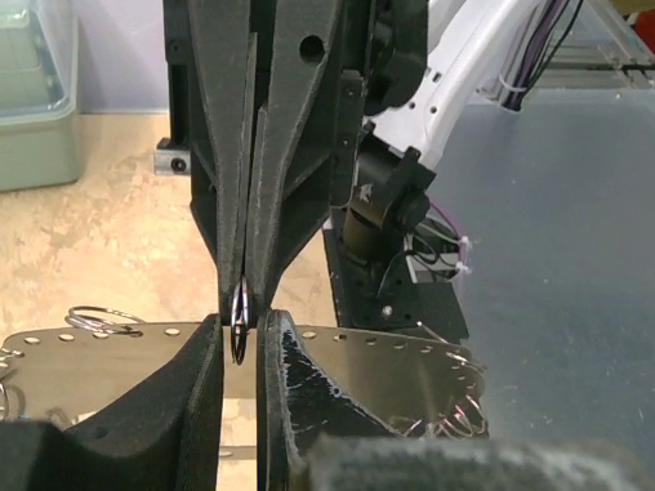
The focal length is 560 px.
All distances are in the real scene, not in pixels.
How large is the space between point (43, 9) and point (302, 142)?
0.45 metres

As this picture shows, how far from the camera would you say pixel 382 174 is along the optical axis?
1.588 feet

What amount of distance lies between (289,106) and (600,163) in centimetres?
70.1

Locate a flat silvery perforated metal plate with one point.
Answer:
(111, 366)

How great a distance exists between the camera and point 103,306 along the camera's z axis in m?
0.52

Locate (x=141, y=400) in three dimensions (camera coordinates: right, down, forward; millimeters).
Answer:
(-30, 25, 87)

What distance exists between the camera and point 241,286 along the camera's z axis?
5.59 inches

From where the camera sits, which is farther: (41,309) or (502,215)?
(502,215)

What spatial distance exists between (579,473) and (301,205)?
161mm

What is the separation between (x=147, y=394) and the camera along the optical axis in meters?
0.09

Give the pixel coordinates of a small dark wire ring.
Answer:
(240, 334)

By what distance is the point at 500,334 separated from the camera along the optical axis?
0.56 meters

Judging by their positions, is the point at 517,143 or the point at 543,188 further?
the point at 517,143

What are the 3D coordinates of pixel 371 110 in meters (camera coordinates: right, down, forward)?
(0.025, -0.078, 0.320)

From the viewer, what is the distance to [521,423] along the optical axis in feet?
1.64

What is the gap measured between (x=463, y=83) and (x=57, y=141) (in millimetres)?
401

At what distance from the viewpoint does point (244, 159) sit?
151 millimetres

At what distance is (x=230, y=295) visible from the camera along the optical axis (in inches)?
5.53

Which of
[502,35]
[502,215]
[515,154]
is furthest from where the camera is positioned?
[515,154]
